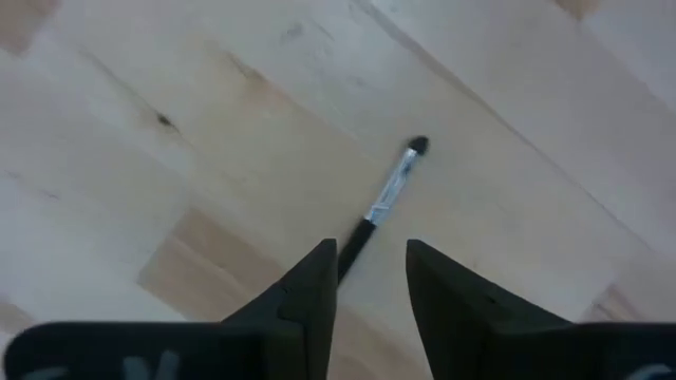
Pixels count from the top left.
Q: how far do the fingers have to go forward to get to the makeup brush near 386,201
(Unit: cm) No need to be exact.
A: It's 2 cm.
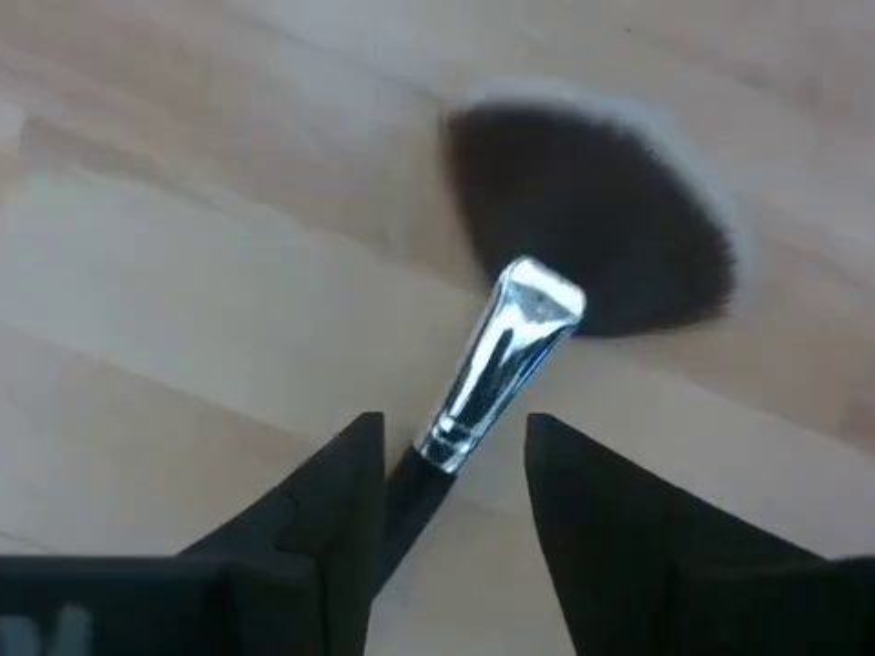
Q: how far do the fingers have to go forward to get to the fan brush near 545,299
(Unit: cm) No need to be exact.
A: It's 2 cm.
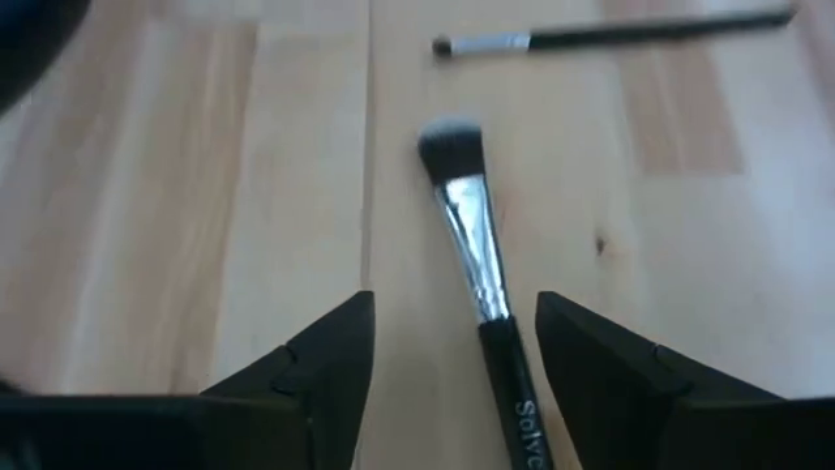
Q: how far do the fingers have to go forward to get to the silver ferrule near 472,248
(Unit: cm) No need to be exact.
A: It's 3 cm.
